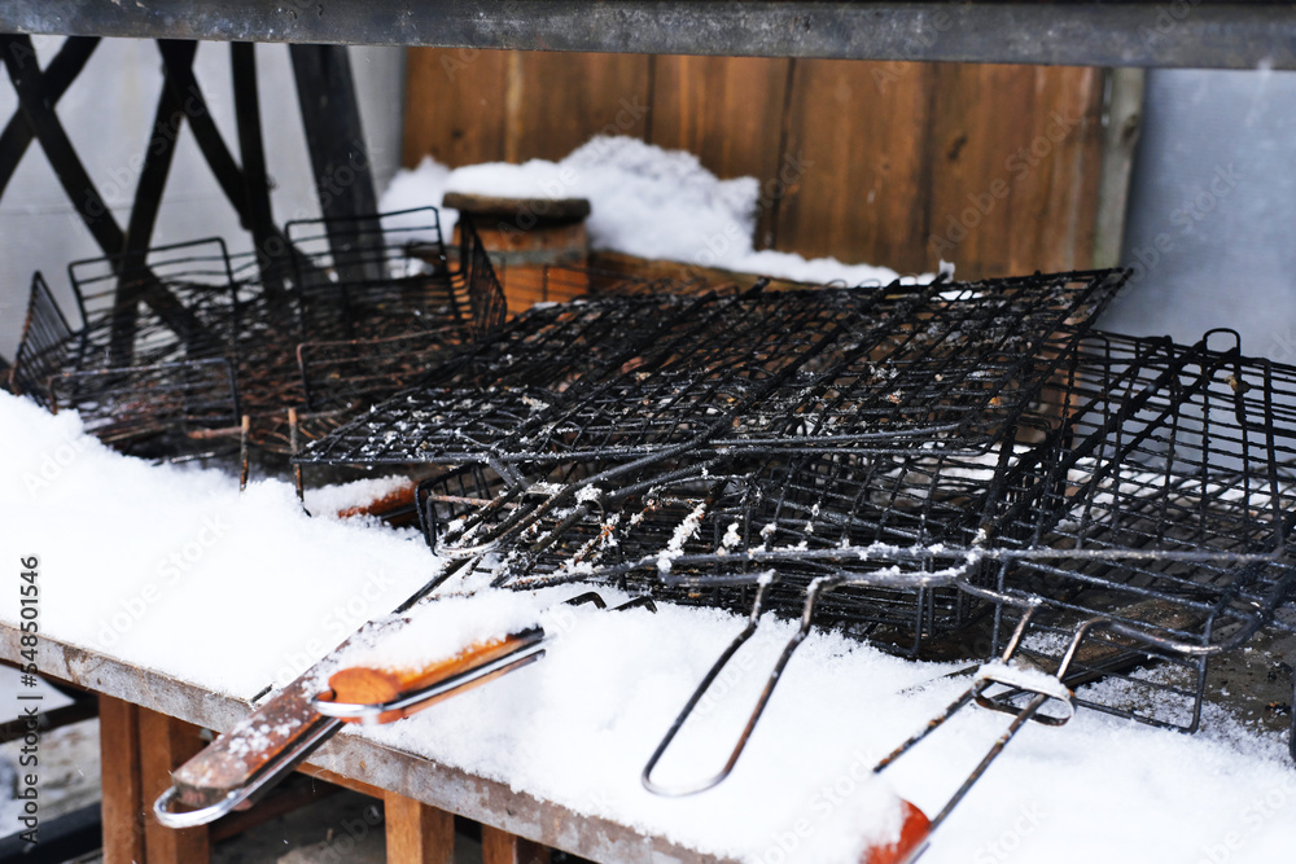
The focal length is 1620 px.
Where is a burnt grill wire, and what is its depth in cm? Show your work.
Position in the image: (739, 375)
Edge pixels: (311, 452), (1102, 303)
Span in pixels = sqrt((1102 - 311)**2 + (452 - 303)**2) = 805 px
Real span ~ 40.0 cm
Depth = focal length * real span / span in pixels = 1620 * 40.0 / 805 = 80.5 cm
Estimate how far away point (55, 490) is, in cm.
87.6
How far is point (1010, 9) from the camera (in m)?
0.555
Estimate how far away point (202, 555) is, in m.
0.779
